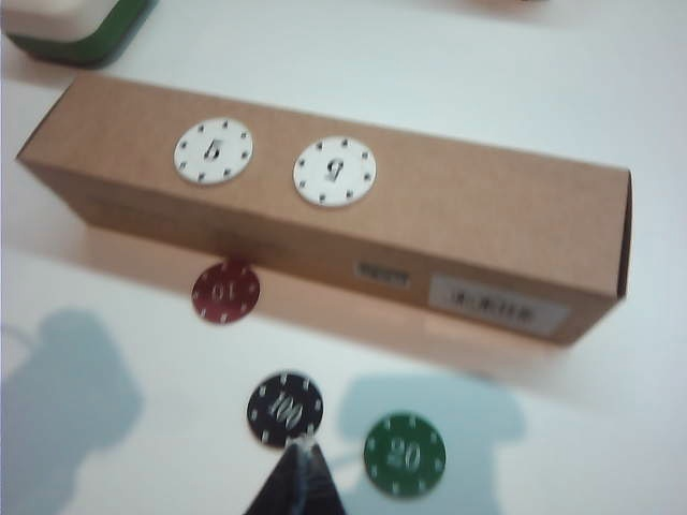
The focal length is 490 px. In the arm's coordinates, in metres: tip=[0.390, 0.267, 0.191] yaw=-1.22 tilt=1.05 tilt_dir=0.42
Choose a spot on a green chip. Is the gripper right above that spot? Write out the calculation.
Green chip: pixel (404, 453)
Where the gripper would land: (368, 489)
Error right in the image ≈ 0.018 m
Error up in the image ≈ 0.016 m
Image right, in the arm's axes = (cos(yaw), sin(yaw)) = (cos(-1.22), sin(-1.22)) = (0.344, -0.939)
Image up, in the arm's axes = (-sin(yaw), cos(yaw)) = (0.939, 0.344)
Move = error right × image right + error up × image up = 0.018 × (0.344, -0.939) + 0.016 × (0.939, 0.344) = (0.021, -0.011) m
Target = tip + move = (0.390, 0.267) + (0.021, -0.011) = (0.411, 0.256) m
Length of the move = √(0.021² + (-0.011)²) = 0.024 m
Lined up (within 0.02 m)? 0.024 ≥ 0.02, so no
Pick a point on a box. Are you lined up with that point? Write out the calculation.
Box: pixel (505, 238)
Where the gripper would land: (368, 489)
Error right in the image ≈ 0.062 m
Error up in the image ≈ 0.092 m
Image right, in the arm's axes = (cos(yaw), sin(yaw)) = (cos(-1.22), sin(-1.22)) = (0.344, -0.939)
Image up, in the arm's axes = (-sin(yaw), cos(yaw)) = (0.939, 0.344)
Move = error right × image right + error up × image up = 0.062 × (0.344, -0.939) + 0.092 × (0.939, 0.344) = (0.108, -0.027) m
Target = tip + move = (0.390, 0.267) + (0.108, -0.027) = (0.498, 0.240) m
Length of the move = √(0.108² + (-0.027)²) = 0.111 m
Lined up (within 0.02 m)? 0.111 ≥ 0.02, so no
